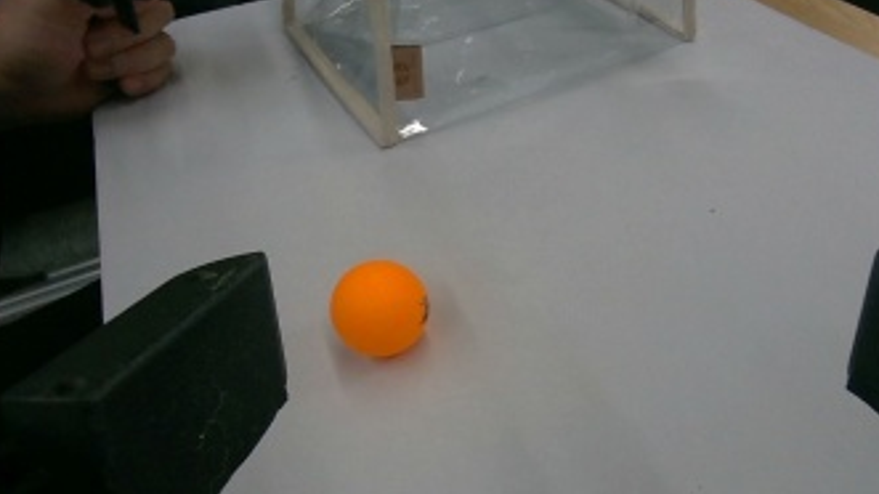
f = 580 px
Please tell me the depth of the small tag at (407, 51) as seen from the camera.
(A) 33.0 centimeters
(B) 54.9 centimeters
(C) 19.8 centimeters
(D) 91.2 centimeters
(A) 33.0 centimeters
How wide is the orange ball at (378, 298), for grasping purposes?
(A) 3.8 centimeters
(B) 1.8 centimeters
(A) 3.8 centimeters
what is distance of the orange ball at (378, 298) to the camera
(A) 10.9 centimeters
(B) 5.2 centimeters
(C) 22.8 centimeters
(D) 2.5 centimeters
(C) 22.8 centimeters
